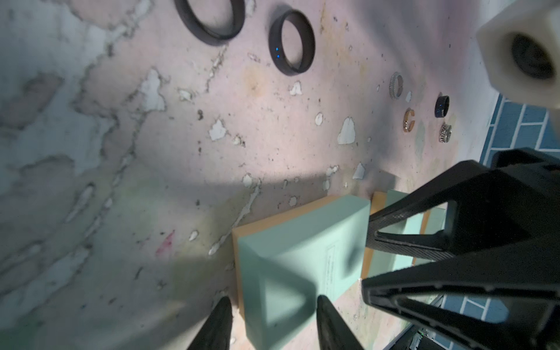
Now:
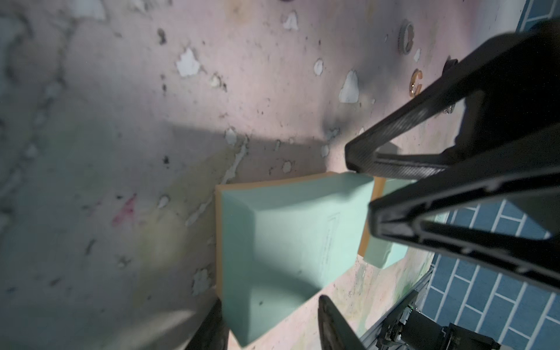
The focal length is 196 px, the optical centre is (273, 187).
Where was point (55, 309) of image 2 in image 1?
[109, 322]
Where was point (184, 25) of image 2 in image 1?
[216, 104]
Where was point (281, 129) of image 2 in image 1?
[288, 170]
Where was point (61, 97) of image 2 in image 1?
[131, 164]
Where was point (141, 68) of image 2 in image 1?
[185, 138]
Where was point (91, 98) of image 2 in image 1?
[150, 162]
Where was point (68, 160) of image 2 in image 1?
[131, 208]
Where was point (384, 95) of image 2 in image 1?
[379, 133]
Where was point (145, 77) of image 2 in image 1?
[187, 144]
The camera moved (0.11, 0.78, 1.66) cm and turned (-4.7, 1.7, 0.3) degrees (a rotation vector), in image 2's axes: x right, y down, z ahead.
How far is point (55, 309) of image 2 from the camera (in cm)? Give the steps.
Match in image 1: (109, 322)
Lens distortion: small, but non-square pixels can throw off triangulation
Depth ≈ 5.5 cm
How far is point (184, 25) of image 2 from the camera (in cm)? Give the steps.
Match in image 1: (216, 104)
Lens distortion: small, but non-square pixels can throw off triangulation
Depth ≈ 5.7 cm
